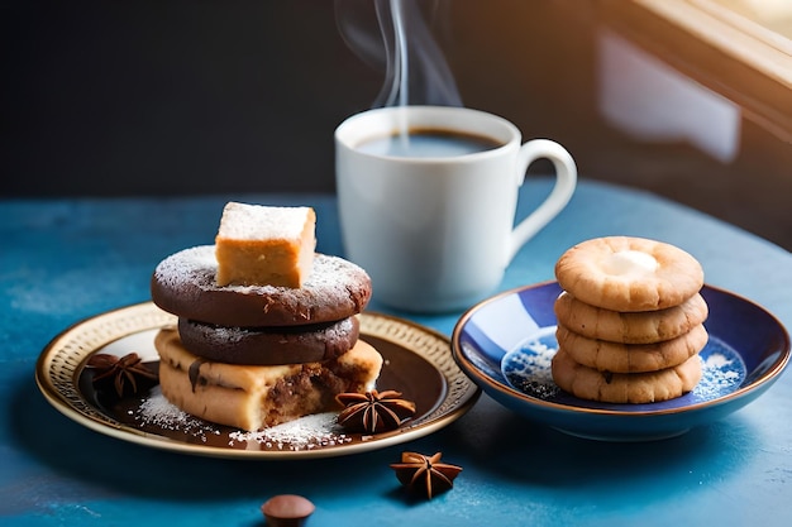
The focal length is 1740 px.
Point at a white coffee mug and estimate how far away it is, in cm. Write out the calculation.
Location: (439, 205)
Opposite edges: (340, 220), (576, 182)
Span in the image = √((576 − 340)² + (220 − 182)²) = 239 px
Real span ≈ 11.8 cm
Depth = focal length × real span / span in the image = 1740 × 11.8 / 239 = 85.9 cm
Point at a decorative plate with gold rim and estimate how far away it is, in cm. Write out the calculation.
Location: (294, 439)
Opposite edges: (39, 386), (476, 397)
Span in the image = √((476 − 39)² + (397 − 386)²) = 437 px
Real span ≈ 18.5 cm
Depth = focal length × real span / span in the image = 1740 × 18.5 / 437 = 73.7 cm
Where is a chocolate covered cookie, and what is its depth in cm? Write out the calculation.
Location: (270, 341)
Opposite edges: (181, 341), (356, 341)
Span in the image = 356 − 181 = 175 px
Real span ≈ 7.2 cm
Depth = focal length × real span / span in the image = 1740 × 7.2 / 175 = 71.6 cm
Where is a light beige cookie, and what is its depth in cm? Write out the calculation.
Location: (258, 383)
Opposite edges: (160, 386), (375, 381)
Span in the image = √((375 − 160)² + (386 − 381)²) = 215 px
Real span ≈ 8.9 cm
Depth = focal length × real span / span in the image = 1740 × 8.9 / 215 = 72.0 cm
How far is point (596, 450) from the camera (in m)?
0.707
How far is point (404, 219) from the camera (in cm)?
84.9
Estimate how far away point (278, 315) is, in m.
0.703
